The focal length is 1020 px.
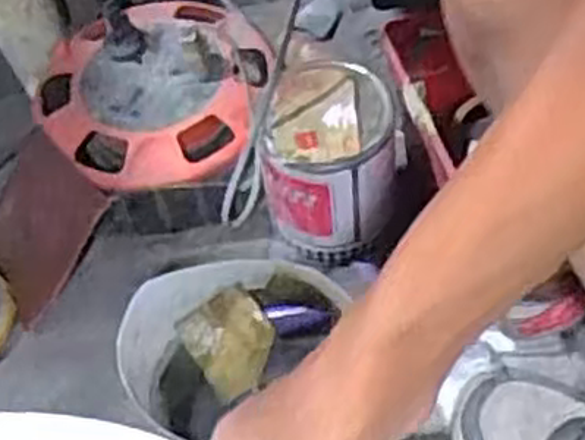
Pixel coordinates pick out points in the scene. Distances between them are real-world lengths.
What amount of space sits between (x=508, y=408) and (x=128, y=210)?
1.031 ft

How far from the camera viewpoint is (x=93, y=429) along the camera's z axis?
0.53 meters

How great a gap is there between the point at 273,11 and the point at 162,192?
0.28 metres

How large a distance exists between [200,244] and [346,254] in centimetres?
11.9

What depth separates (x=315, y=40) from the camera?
36.53 inches

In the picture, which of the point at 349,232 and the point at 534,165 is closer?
the point at 534,165

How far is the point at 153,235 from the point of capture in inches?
31.83

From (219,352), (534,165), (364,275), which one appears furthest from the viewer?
(364,275)

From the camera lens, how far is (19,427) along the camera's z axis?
1.742 feet

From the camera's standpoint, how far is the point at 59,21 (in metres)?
0.87

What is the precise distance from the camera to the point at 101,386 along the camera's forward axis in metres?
0.78

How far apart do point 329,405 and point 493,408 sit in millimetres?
325

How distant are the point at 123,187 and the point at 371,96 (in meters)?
0.20

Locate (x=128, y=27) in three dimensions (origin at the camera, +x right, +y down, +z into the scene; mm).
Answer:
(-134, -157, 828)

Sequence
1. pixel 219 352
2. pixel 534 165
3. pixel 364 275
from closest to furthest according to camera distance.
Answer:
1. pixel 534 165
2. pixel 219 352
3. pixel 364 275

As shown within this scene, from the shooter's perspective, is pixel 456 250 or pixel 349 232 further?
pixel 349 232

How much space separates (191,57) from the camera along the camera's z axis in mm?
782

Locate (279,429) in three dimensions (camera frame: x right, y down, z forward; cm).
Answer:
(-0.5, 8.2, 40.5)

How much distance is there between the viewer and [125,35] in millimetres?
824

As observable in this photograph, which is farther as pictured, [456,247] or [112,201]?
[112,201]

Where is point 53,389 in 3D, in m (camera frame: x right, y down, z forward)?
(-0.176, 0.125, 0.771)

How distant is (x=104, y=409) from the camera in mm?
779

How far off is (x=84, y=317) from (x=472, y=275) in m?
0.49
